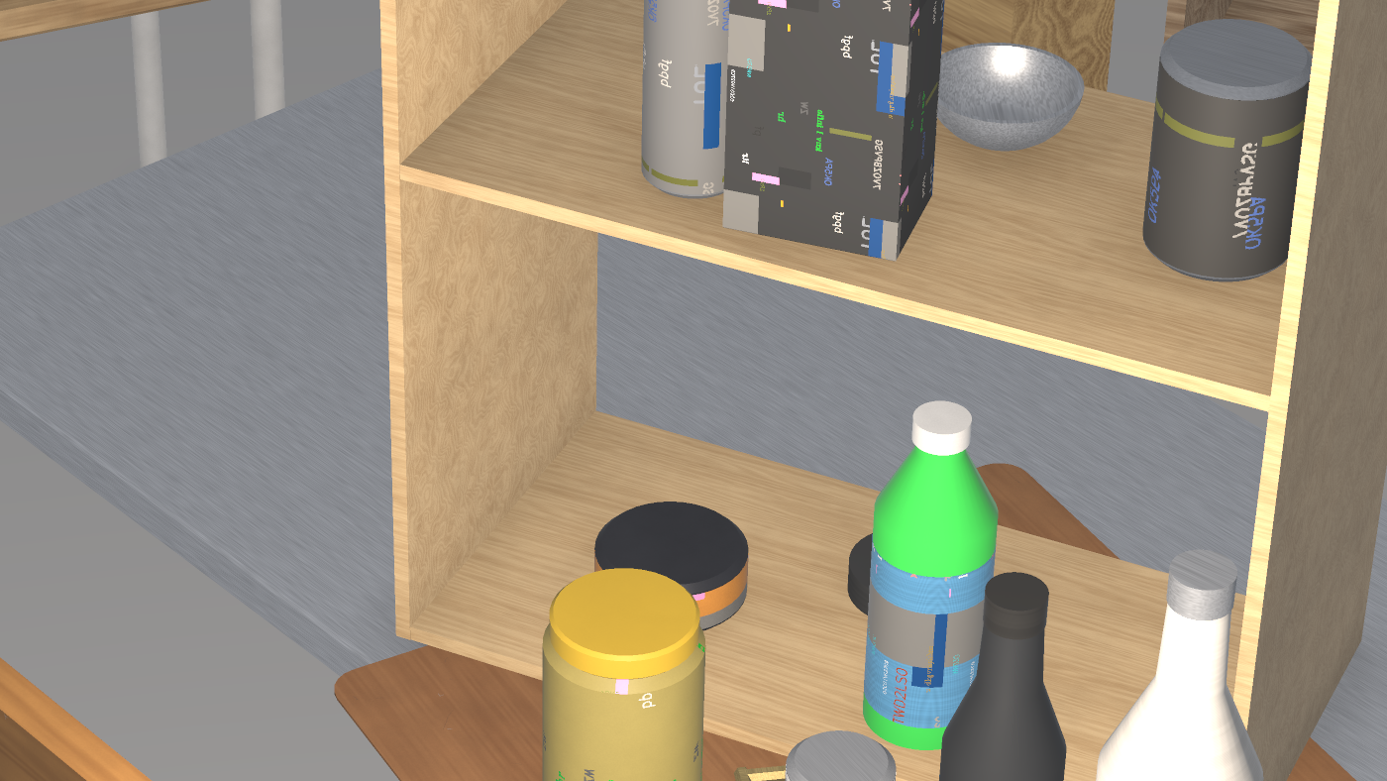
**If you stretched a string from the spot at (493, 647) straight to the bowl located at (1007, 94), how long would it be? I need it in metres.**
Roughly 0.41 meters

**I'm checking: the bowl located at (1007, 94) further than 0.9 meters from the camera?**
Yes

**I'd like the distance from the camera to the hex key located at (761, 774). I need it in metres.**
Roughly 2.14 meters

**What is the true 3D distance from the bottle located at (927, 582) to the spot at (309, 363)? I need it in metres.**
Roughly 0.52 meters

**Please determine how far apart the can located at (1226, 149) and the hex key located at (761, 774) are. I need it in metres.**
Roughly 0.43 meters

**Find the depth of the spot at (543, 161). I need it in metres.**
Roughly 2.07 meters

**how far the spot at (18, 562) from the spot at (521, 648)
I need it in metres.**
Roughly 1.52 meters

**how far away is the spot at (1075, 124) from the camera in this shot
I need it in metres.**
Roughly 2.11 meters

